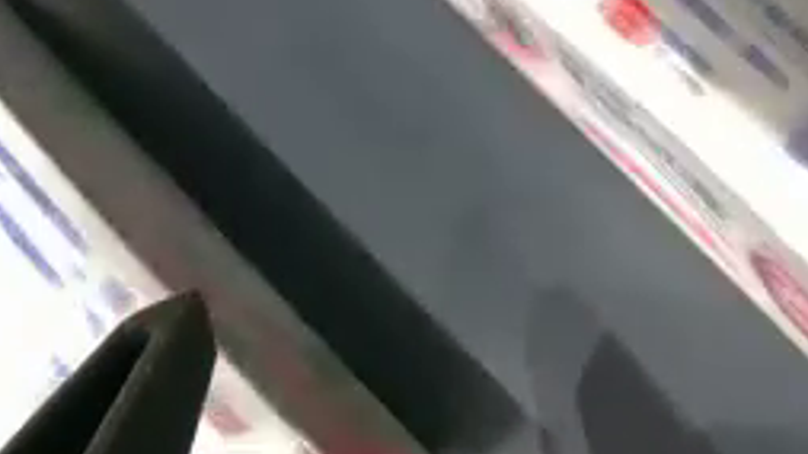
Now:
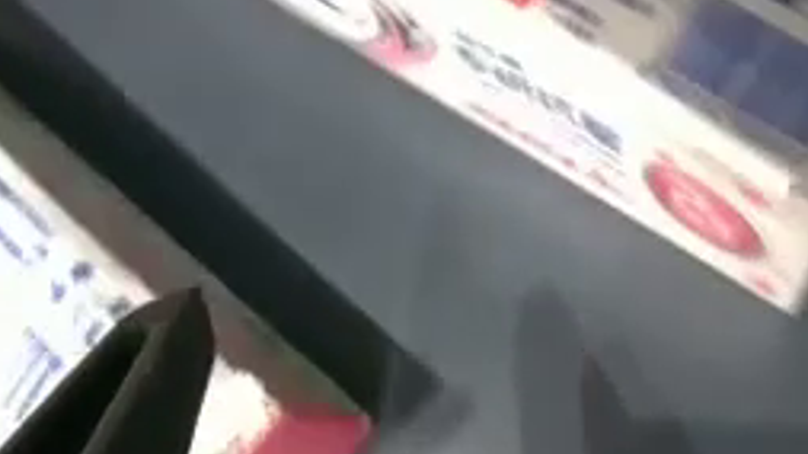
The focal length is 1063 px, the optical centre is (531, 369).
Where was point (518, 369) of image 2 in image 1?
[605, 433]
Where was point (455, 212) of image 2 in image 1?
[549, 245]
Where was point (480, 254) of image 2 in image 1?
[573, 296]
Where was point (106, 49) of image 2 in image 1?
[190, 31]
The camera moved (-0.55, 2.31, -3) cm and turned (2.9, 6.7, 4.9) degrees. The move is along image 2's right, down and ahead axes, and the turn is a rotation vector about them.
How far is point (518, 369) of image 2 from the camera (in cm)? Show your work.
In image 1: (605, 433)
Lens distortion: small
With the camera's turn undone = (605, 433) rotated by (-2.9, -6.7, -4.9) degrees = (488, 486)
Shift in y = 486 - 369 = 117 px
Pixels from centre = 486 - 369 = 117 px
Depth = (focal length * move down - pixels from centre * move ahead) / shift = (1063 * 2.31 - 117 * (-3)) / 117 = (2455.53 - (-351)) / 117 = 2806.53 / 117 = 24.0 cm
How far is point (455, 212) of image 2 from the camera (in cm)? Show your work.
In image 1: (549, 245)
Lens distortion: small
With the camera's turn undone = (549, 245) rotated by (-2.9, -6.7, -4.9) degrees = (416, 303)
Shift in y = 303 - 212 = 91 px
Pixels from centre = 303 - 369 = -66 px
Depth = (focal length * move down - pixels from centre * move ahead) / shift = (1063 * 2.31 - (-66) * (-3)) / 91 = (2455.53 - 198) / 91 = 2257.53 / 91 = 24.8 cm
